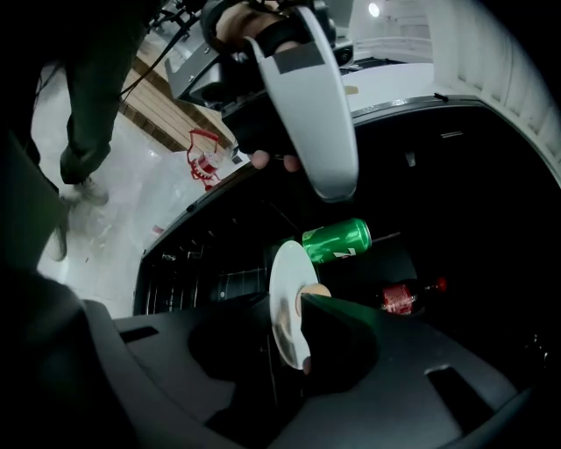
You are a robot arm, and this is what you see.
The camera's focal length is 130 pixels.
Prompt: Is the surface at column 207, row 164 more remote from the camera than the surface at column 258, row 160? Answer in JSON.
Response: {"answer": true}

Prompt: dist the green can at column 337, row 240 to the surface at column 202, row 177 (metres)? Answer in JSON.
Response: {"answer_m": 0.37}

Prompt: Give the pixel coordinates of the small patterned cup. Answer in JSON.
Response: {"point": null}

